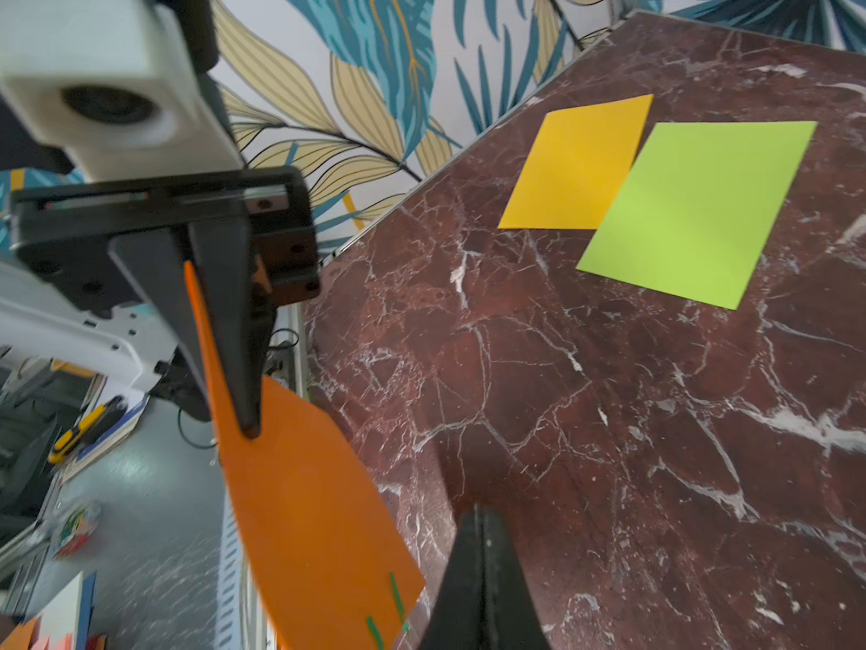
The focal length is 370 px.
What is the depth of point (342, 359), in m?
0.498
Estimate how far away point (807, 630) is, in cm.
20.5
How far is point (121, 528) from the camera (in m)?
0.522
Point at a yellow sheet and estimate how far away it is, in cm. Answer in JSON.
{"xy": [583, 150], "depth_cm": 48.1}
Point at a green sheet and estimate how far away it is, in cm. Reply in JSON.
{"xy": [681, 235], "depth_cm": 35.8}
